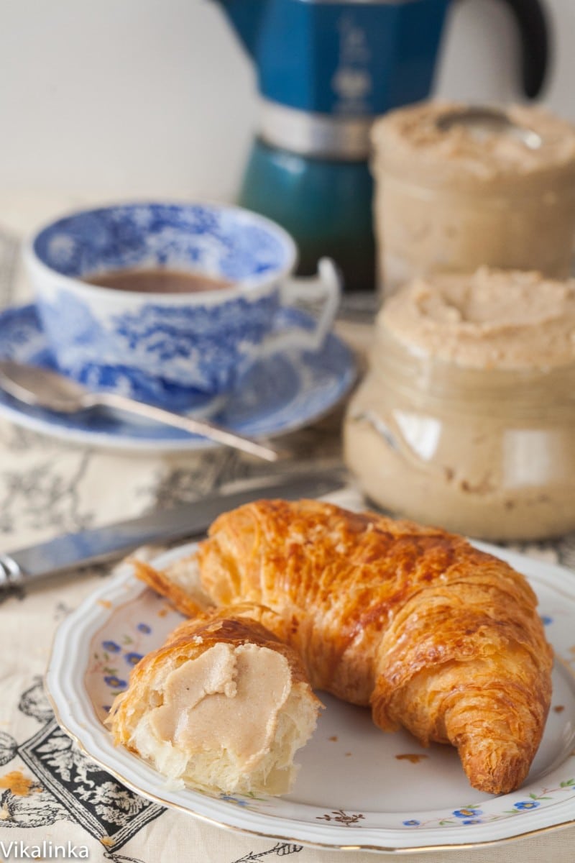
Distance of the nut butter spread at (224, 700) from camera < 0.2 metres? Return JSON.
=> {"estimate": false}
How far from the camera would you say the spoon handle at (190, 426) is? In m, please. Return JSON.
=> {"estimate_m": 0.637}
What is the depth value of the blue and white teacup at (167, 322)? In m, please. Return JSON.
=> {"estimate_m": 0.633}
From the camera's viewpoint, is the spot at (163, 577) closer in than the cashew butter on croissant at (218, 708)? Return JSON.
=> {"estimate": false}
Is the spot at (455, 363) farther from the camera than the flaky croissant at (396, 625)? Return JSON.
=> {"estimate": true}
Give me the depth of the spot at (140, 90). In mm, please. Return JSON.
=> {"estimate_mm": 919}
